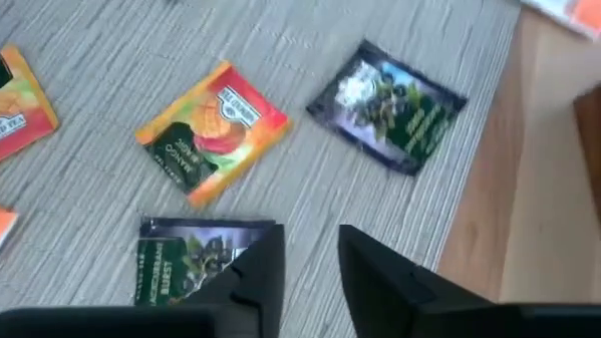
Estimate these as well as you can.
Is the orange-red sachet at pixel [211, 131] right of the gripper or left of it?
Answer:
left
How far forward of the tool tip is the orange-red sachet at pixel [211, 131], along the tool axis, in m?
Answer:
about 0.100 m
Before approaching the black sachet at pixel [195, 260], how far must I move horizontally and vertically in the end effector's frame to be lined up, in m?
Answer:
0.060 m left and 0.045 m down
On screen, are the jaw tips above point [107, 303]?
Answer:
yes
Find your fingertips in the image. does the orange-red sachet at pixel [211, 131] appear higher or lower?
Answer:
higher
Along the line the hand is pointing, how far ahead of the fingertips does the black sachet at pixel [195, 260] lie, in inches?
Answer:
about 2.1 in
